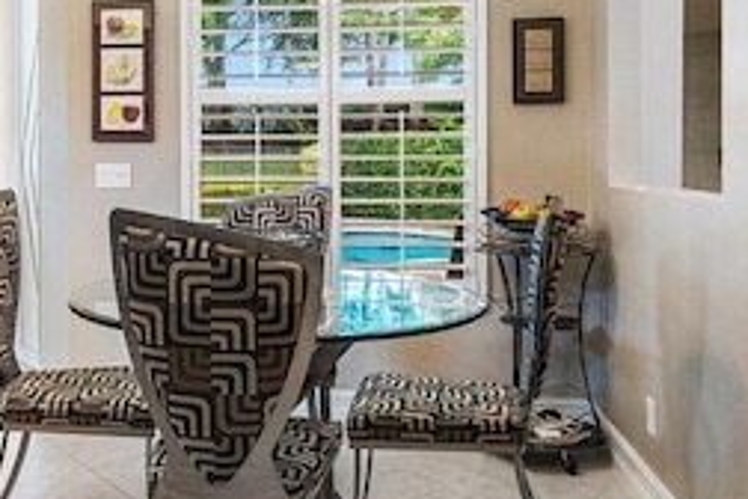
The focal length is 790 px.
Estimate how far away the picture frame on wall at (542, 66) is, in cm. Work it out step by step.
Edge pixels: (538, 16), (538, 106)
True size ≈ 37.1 cm
Size in the image = 106 − 16 = 90 px
Distance = focal length × true size ÷ size in the image = 790 × 37.1 ÷ 90 = 325.7 cm
